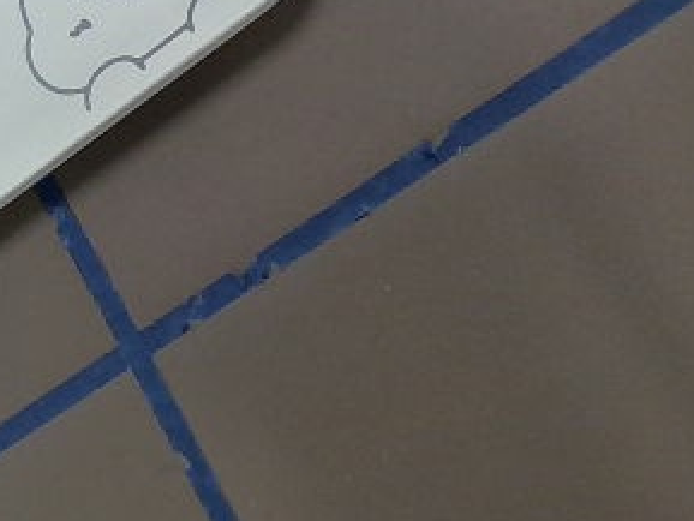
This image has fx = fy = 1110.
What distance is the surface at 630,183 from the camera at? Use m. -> 0.360 metres
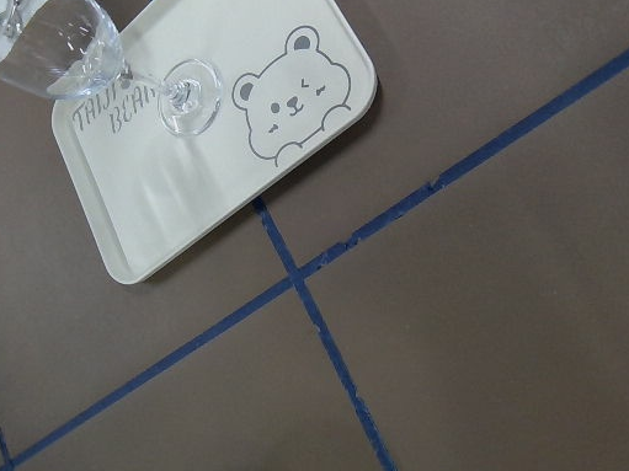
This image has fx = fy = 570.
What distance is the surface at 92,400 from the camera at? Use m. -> 0.549 metres
